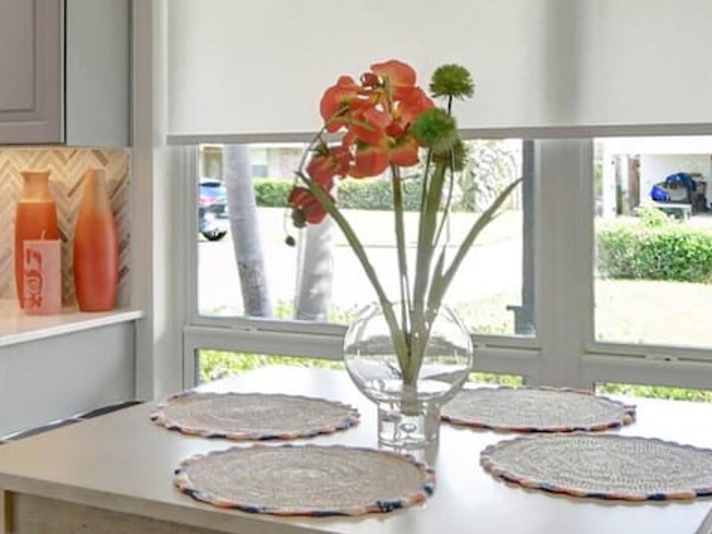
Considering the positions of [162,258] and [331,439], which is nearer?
[331,439]

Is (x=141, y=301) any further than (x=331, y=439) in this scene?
Yes

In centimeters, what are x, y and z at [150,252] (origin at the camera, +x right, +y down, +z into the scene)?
(-64, -5, 309)

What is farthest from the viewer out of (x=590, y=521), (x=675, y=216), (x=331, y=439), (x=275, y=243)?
(x=275, y=243)

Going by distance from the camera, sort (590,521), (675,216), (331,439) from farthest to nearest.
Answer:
(675,216) → (331,439) → (590,521)

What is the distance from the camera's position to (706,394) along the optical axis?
252cm

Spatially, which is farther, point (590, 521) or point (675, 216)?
point (675, 216)

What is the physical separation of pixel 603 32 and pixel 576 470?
1.42m

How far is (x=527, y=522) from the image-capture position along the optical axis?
1200 millimetres

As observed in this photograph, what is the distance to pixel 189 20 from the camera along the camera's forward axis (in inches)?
121

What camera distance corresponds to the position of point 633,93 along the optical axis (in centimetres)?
246

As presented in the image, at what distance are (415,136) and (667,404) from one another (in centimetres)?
78

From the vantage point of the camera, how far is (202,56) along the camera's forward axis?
3050 millimetres

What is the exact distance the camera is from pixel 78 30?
2877mm

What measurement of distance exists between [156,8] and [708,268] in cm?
179

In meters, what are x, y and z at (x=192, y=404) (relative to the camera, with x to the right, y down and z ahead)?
(-0.30, 0.25, 1.81)

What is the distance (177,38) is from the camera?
309cm

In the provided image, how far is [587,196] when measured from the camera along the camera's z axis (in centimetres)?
261

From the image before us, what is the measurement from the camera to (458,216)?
9.13 ft

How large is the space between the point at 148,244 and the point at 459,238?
0.98 metres

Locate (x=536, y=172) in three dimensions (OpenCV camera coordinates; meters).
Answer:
(0.48, -0.25, 2.68)

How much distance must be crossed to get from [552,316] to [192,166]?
49.2 inches

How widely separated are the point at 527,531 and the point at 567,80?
1.60 m
